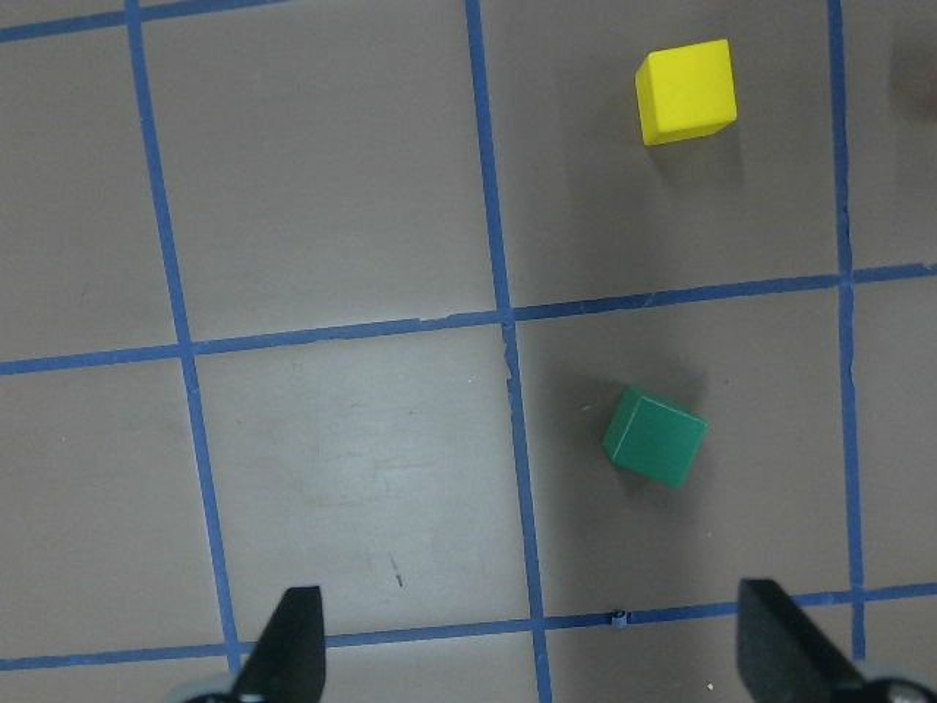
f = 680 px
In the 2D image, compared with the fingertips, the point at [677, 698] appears lower.
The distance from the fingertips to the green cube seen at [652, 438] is 308 mm.
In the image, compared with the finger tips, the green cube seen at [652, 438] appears higher.
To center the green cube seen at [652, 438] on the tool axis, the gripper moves 104 mm right and 31 mm down.
